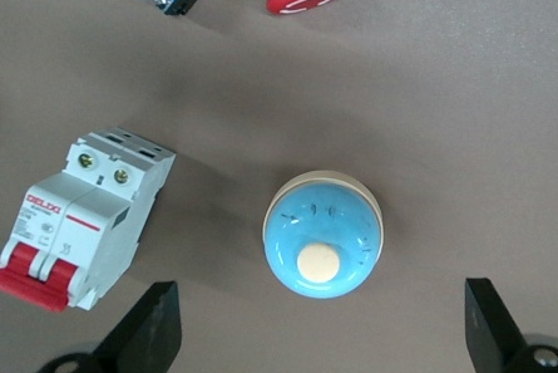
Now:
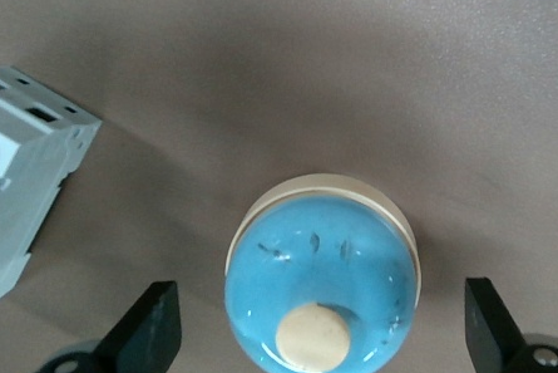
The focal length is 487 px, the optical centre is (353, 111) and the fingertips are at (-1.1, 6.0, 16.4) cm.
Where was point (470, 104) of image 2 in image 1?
[401, 117]
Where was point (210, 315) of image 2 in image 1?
[255, 270]
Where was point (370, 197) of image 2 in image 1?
[345, 181]
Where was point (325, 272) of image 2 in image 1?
[321, 225]
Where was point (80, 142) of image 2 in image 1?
[166, 169]
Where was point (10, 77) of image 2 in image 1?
[121, 133]
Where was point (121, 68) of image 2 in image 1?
[184, 120]
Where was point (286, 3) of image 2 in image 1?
[282, 68]
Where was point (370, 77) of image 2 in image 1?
[338, 108]
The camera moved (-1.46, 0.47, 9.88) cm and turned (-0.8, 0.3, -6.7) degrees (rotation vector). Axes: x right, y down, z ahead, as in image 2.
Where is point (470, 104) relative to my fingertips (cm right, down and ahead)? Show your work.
In image 1: (401, 117)
Lens distortion: small
With the camera's turn undone = (401, 117) rotated by (0.8, -0.3, 6.7) degrees = (398, 116)
Parallax in x = 398 - 470 = -72 px
Pixels from centre = 398 - 353 = 45 px
Depth = (focal length * move right - pixels from centre * move ahead) / parallax = (487 * (-1.46) - 45 * 9.88) / (-72) = (-711.02 - 444.6) / (-72) = -1155.62 / (-72) = 16.1 cm
Right of the camera = (x - centre x) * depth / focal length = (470 - 353) * 16.1 / 487 = 3.9 cm
Down from the camera = (y - centre y) * depth / focal length = (104 - 111) * 16.1 / 487 = -0.2 cm
From the fingertips = (right, down, depth) - fingertips = (3.9, -0.2, 16.1) - (-1.1, 6.0, 16.4) = (5.0, -6.2, -0.3) cm
Is that point where the fingertips would close? no
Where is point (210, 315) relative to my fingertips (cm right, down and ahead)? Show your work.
In image 1: (255, 270)
Lens distortion: small
With the camera's turn undone = (255, 270) rotated by (0.8, -0.3, 6.7) degrees = (235, 250)
Parallax in y = 250 - 315 = -65 px
Pixels from centre = 250 - 111 = 139 px
Depth = (focal length * move down - pixels from centre * move ahead) / parallax = (487 * 0.47 - 139 * 9.88) / (-65) = (228.89 - 1373.32) / (-65) = -1144.43 / (-65) = 17.6 cm
Right of the camera = (x - centre x) * depth / focal length = (210 - 353) * 17.6 / 487 = -5.2 cm
Down from the camera = (y - centre y) * depth / focal length = (315 - 111) * 17.6 / 487 = 7.4 cm
From the fingertips = (right, down, depth) - fingertips = (-5.2, 7.4, 17.6) - (-1.1, 6.0, 16.4) = (-4.1, 1.4, 1.2) cm
Is that point where the fingertips would close? maybe
